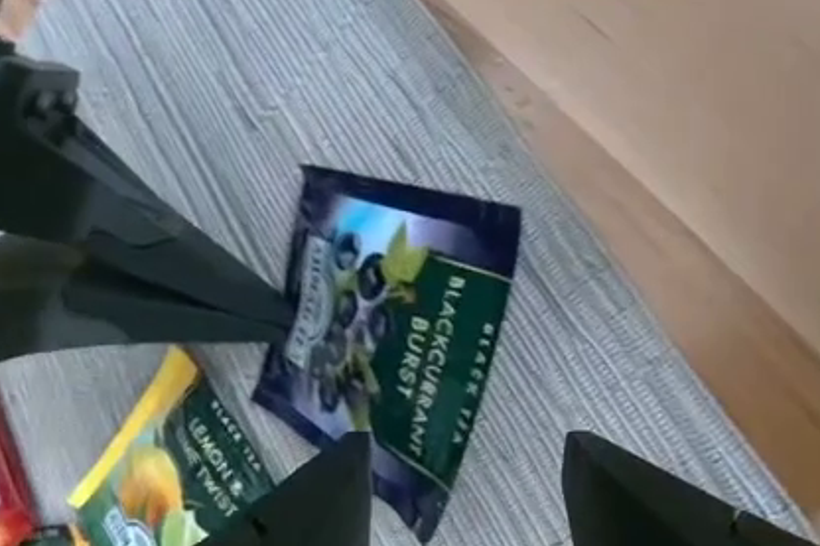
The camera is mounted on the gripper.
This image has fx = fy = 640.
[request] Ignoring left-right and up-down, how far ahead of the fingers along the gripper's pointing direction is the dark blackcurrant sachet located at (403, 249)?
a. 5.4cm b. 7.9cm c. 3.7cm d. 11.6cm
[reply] a
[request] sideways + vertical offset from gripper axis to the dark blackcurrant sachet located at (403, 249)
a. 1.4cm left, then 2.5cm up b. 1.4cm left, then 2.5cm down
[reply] a
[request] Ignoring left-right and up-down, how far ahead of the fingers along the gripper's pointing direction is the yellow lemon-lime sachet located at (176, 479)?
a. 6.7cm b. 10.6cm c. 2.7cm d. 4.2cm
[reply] a
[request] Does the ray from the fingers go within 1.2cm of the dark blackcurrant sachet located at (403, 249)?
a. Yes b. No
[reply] b
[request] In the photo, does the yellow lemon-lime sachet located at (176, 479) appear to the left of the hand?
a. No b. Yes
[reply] b
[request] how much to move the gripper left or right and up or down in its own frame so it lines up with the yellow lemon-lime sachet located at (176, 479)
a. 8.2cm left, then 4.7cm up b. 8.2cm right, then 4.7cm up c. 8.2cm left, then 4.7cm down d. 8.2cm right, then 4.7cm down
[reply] c
